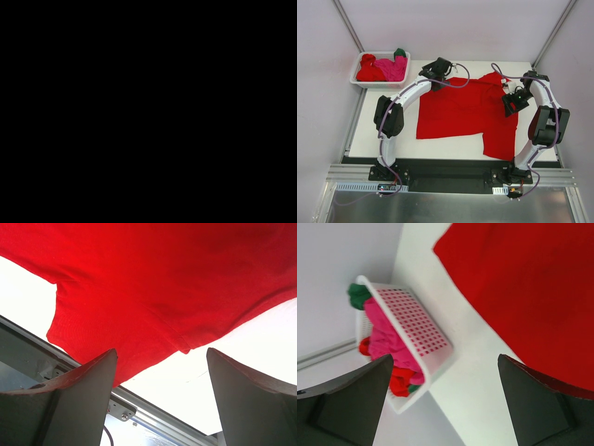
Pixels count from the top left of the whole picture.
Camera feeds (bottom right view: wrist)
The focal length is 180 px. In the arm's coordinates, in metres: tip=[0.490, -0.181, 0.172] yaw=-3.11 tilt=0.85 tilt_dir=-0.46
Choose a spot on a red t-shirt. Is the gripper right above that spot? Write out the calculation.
Red t-shirt: at (528, 287)
Where the gripper would land: (528, 308)
Offset right in the image ≈ -0.004 m
Offset up in the image ≈ 0.027 m
Image right, in the arm's axes = (cos(yaw), sin(yaw)) = (cos(-3.11), sin(-3.11)) = (-1.000, -0.032)
Image up, in the arm's axes = (-sin(yaw), cos(yaw)) = (0.032, -1.000)
Move = offset right × image right + offset up × image up = -0.004 × (-1.000, -0.032) + 0.027 × (0.032, -1.000) = (0.005, -0.027) m
Goal = tip + move = (0.490, -0.181) + (0.005, -0.027) = (0.495, -0.208) m
Length of the move = √(0.005² + (-0.027)²) = 0.027 m
Lined up (within 0.02 m)? 0.027 ≥ 0.02, so no
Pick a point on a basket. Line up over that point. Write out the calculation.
Basket: at (421, 334)
Where the gripper would land: (528, 308)
Offset right in the image ≈ -0.164 m
Offset up in the image ≈ -0.081 m
Image right, in the arm's axes = (cos(yaw), sin(yaw)) = (cos(-3.11), sin(-3.11)) = (-1.000, -0.032)
Image up, in the arm's axes = (-sin(yaw), cos(yaw)) = (0.032, -1.000)
Move = offset right × image right + offset up × image up = -0.164 × (-1.000, -0.032) + (-0.081) × (0.032, -1.000) = (0.161, 0.086) m
Goal = tip + move = (0.490, -0.181) + (0.161, 0.086) = (0.651, -0.095) m
Length of the move = √(0.161² + 0.086²) = 0.183 m
Already lined up (within 0.02 m)? 0.183 ≥ 0.02, so no
